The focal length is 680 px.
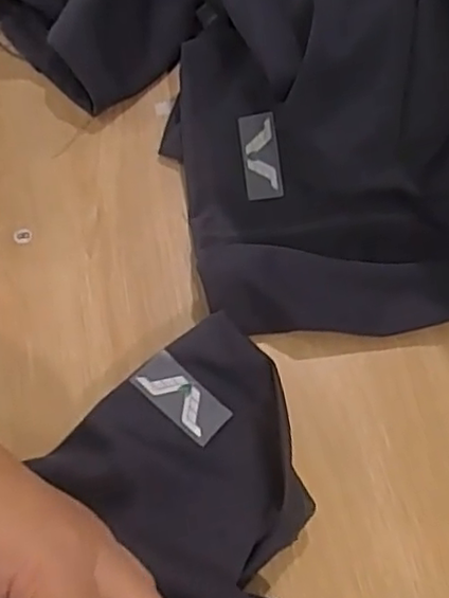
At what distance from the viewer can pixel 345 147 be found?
40.0 centimetres

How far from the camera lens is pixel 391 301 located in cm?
42.4

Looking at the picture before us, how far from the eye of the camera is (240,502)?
0.362 metres

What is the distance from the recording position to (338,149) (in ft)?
1.314

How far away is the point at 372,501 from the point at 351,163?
0.200 meters

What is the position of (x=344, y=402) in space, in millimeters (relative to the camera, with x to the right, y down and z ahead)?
(75, 64, 411)

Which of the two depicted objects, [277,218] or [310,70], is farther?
[277,218]

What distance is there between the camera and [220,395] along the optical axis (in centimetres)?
38.9

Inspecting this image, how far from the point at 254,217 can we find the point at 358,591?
242mm

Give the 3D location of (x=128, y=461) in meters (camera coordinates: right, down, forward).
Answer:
(-0.048, 0.085, 0.366)

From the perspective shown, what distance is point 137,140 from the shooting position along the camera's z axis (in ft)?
1.641

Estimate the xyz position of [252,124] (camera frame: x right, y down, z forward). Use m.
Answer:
(0.021, -0.119, 0.466)

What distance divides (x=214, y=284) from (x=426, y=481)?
0.173 m

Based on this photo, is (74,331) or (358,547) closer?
(358,547)

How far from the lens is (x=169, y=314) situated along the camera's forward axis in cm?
43.9

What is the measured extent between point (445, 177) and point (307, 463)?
0.191m

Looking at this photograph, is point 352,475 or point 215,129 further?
point 215,129

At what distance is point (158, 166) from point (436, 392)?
0.812ft

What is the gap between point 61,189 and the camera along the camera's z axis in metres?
0.481

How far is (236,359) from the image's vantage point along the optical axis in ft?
1.291

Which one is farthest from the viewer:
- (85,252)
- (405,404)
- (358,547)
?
(85,252)

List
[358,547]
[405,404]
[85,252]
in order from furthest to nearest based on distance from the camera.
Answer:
[85,252] > [405,404] > [358,547]

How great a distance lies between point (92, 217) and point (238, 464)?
7.86 inches
